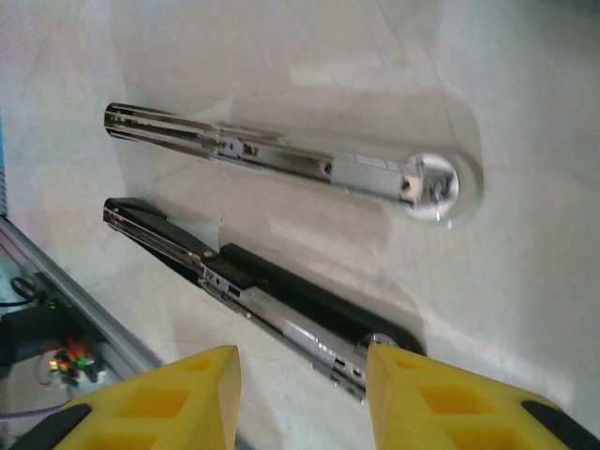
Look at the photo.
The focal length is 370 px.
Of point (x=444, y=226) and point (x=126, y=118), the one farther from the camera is point (x=126, y=118).
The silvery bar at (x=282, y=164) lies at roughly 19.2 cm from the camera.
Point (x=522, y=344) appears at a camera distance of 15.8 cm.
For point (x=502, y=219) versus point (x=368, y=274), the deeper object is point (x=368, y=274).
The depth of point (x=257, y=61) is 22.8 cm.
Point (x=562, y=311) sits 14.7 cm from the camera.
